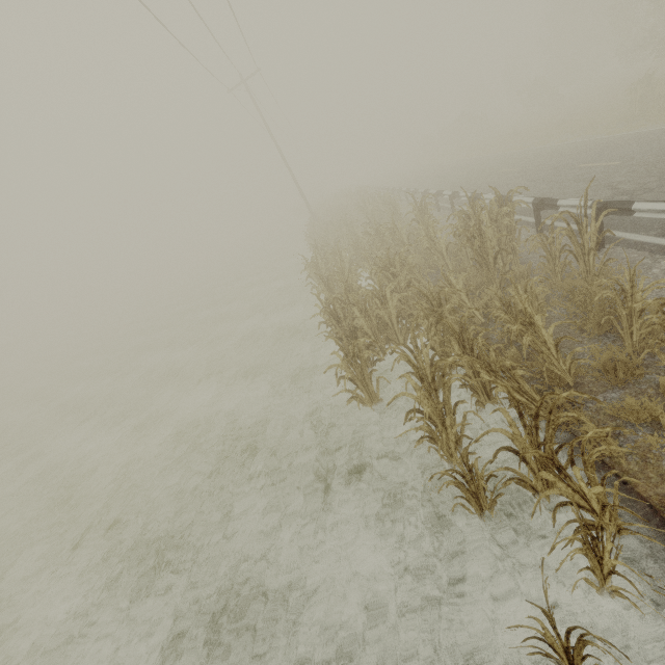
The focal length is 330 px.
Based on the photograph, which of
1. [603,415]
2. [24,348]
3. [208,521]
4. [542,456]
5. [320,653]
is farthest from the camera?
[24,348]

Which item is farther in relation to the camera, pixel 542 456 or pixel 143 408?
pixel 143 408

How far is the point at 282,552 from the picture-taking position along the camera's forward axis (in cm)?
477

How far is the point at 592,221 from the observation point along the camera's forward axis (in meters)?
5.29

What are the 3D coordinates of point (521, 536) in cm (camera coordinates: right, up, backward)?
(208, -225, -366)

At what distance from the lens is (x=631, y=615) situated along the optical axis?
2820 mm

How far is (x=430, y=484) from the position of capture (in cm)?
466

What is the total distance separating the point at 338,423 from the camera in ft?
21.8

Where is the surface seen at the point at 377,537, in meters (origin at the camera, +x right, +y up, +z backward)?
(0.59, -2.68, -4.35)

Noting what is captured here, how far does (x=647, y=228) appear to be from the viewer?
22.1ft

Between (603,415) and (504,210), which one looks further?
(504,210)

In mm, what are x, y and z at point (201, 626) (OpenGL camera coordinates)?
(-1726, -3855, -4367)

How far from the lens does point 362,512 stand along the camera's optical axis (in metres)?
4.75

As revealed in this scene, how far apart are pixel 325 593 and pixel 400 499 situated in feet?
4.83

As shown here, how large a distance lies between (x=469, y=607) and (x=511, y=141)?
30.7m

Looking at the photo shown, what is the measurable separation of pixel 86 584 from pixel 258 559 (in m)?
3.61

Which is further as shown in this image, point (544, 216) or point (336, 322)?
point (544, 216)

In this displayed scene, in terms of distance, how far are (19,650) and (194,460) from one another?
367 cm

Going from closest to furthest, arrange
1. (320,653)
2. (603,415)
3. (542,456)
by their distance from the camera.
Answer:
(542,456) < (320,653) < (603,415)

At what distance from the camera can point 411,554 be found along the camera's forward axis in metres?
4.00

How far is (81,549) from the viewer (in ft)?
22.2
